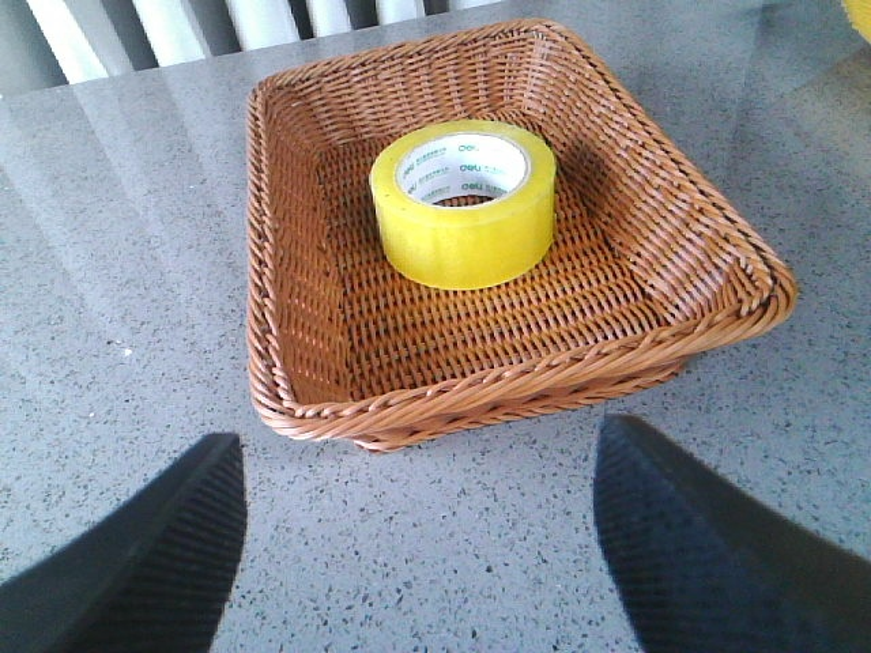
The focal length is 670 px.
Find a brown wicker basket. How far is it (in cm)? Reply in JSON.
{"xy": [655, 275], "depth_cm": 36.7}
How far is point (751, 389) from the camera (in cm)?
33.3
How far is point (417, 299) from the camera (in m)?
0.391
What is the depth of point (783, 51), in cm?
57.0
